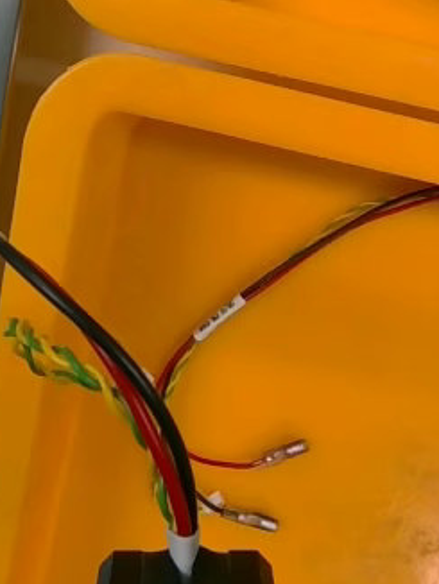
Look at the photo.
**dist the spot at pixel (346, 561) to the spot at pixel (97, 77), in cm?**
21.7 cm.

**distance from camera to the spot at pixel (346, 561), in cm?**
29.4 cm.

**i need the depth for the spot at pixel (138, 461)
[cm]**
28.3 cm.

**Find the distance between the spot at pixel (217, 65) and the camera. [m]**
0.205 m.

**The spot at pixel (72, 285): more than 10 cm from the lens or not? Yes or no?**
Yes.

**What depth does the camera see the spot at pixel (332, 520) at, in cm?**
28.9 cm.

